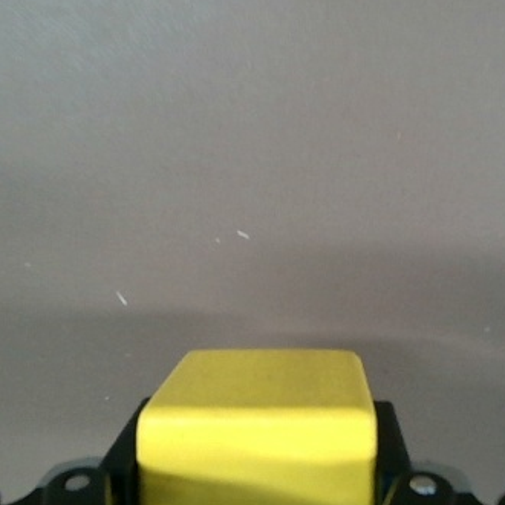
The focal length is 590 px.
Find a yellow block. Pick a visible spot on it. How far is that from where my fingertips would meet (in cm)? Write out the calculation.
Where the fingertips would meet: pixel (270, 433), depth ≈ 16.4 cm
Yellow block: pixel (256, 441), depth ≈ 12.1 cm
Ahead = object depth - fingertip depth = 12.1 - 16.4 = -4.3 cm
Right of the fingertips ≈ 0.0 cm
Down from the fingertips ≈ -1.4 cm
Straight-line distance = √(ahead² + right² + down²) = √((-4.3)² + 0.0² + (-1.4)²) = 4.5 cm
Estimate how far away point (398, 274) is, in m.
0.231
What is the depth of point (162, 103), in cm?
22.1
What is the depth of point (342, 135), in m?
0.223
